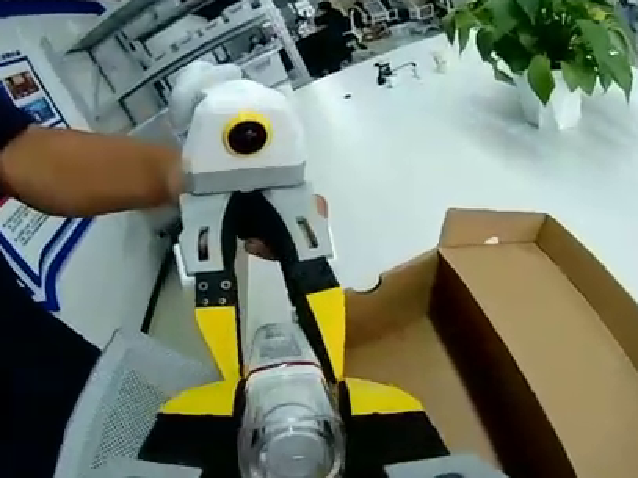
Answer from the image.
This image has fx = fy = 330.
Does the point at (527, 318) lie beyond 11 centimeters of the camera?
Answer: Yes.
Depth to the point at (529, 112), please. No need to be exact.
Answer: ~0.53 meters.
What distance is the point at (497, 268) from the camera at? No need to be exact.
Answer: ~0.28 meters.
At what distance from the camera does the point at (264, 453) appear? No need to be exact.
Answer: ~0.07 meters.
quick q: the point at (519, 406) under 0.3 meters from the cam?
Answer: Yes.
